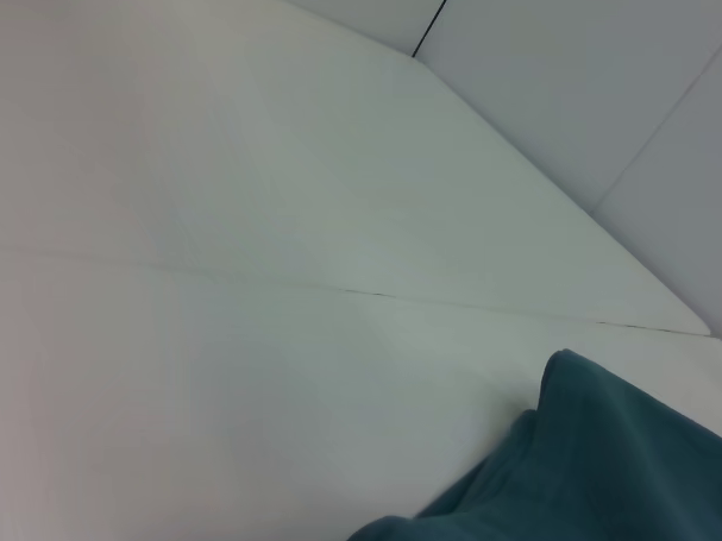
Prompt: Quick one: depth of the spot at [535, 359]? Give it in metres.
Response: Depth: 0.455 m.

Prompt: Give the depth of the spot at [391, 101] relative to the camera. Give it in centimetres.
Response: 80.9 cm or so.

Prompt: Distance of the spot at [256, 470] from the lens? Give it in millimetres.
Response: Estimated at 256 mm.

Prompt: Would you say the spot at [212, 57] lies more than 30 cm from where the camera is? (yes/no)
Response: Yes.

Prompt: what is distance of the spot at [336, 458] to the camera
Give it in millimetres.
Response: The camera is 283 mm from the spot at [336, 458].

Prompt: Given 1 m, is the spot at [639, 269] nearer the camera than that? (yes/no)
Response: Yes.

